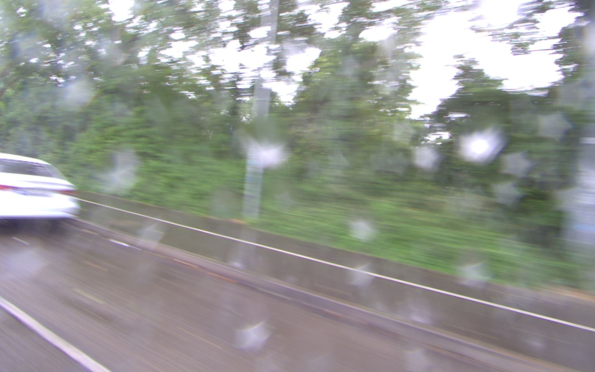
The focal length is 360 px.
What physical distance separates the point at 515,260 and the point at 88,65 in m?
21.4

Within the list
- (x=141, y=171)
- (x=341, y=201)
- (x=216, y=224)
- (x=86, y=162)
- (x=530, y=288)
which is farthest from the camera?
(x=86, y=162)

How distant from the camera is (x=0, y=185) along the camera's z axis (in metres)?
6.16

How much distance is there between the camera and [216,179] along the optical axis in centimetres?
1192

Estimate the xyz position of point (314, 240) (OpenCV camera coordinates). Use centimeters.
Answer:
(41, 130, 884)

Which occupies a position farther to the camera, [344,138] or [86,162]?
[86,162]

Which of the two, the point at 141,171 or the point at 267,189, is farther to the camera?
the point at 141,171

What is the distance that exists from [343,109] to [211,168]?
5.25 meters

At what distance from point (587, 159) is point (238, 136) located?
1178cm

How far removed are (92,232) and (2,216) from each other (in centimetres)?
170

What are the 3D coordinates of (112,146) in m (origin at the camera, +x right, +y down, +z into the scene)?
(-7.10, -1.46, 14.48)

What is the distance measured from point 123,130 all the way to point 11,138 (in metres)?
10.4

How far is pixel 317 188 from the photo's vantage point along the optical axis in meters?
10.5

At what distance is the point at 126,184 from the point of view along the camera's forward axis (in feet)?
45.2

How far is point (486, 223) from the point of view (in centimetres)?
833

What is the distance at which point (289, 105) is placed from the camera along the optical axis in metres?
14.1

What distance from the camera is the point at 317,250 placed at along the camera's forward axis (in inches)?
343

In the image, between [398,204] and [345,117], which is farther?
[345,117]

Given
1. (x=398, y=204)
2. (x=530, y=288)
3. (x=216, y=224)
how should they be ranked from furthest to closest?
(x=216, y=224) > (x=398, y=204) > (x=530, y=288)

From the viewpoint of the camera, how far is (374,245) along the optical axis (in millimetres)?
8100

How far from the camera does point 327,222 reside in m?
8.91

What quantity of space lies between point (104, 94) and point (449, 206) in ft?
50.0

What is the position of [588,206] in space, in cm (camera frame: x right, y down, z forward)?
(576, 38, 683)
